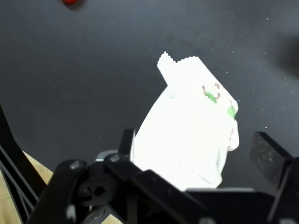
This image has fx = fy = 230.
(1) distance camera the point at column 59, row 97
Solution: 48.6 centimeters
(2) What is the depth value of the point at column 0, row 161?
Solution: 29.8 centimeters
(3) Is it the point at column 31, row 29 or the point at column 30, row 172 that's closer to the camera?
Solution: The point at column 30, row 172
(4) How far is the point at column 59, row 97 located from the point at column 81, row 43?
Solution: 12.1 centimeters
